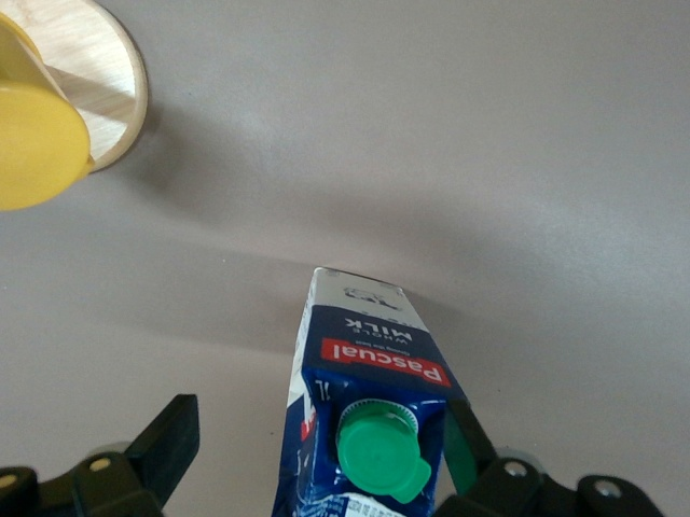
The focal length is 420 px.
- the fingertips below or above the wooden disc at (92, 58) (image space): below
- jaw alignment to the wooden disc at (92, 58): left: 177 millimeters, up: 199 millimeters
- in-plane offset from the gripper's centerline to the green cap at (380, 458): right: 22 millimeters, down: 10 millimeters
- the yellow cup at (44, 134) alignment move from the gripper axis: left: 125 millimeters, up: 118 millimeters
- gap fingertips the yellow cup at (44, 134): 175 millimeters
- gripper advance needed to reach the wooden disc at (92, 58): 155 millimeters
